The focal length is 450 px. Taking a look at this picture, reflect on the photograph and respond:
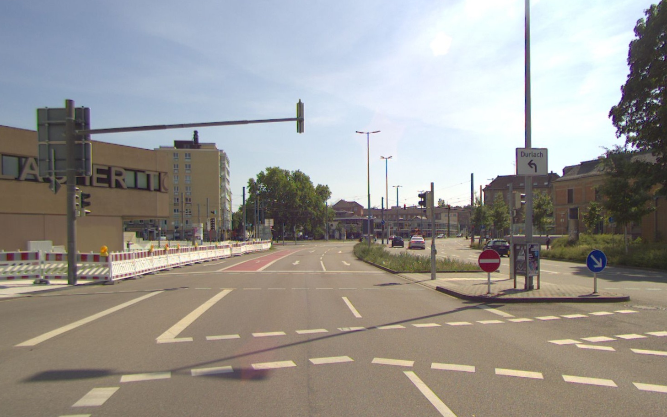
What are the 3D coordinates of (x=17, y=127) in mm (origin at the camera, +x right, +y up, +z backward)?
(-17976, 4362, -26126)

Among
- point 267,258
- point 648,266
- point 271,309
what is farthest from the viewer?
point 267,258

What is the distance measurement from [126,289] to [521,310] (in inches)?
383

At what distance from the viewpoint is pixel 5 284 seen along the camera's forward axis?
13407mm

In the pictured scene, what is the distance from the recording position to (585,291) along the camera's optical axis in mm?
11096

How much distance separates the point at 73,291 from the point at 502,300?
10.8m

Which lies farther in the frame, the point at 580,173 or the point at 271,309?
the point at 580,173

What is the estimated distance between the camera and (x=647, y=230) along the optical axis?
44.5m

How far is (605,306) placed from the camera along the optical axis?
9406mm

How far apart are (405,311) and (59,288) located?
33.6ft

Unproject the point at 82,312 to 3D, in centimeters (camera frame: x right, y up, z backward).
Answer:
(-468, -186, -835)

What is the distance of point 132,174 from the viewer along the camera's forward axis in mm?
31964

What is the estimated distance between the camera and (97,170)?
2966 cm

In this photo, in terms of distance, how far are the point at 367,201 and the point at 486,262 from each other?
3628cm

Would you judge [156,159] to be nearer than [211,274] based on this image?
No

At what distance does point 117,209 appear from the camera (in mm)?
30631

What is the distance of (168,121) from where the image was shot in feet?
53.5

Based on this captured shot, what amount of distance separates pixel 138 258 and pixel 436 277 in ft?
41.0

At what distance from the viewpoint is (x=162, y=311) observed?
8.47 meters

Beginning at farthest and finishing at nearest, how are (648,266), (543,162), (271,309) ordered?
(648,266)
(543,162)
(271,309)

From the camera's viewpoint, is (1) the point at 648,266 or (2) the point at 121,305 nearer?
(2) the point at 121,305

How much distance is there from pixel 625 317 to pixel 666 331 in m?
1.14

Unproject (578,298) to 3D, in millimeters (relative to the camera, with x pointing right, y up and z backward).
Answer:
(5881, -2087, -10641)
